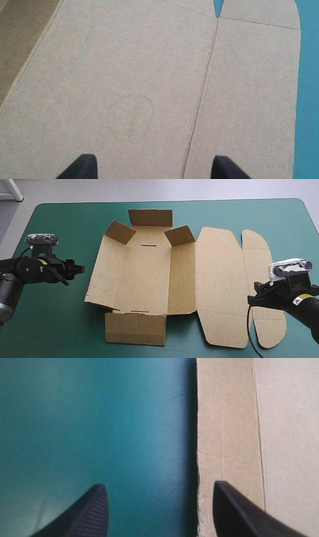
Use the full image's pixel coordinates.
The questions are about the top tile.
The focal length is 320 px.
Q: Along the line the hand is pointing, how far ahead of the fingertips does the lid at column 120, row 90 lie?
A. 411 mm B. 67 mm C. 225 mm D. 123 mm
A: C. 225 mm
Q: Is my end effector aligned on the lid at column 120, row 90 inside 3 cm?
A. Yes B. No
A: B. No
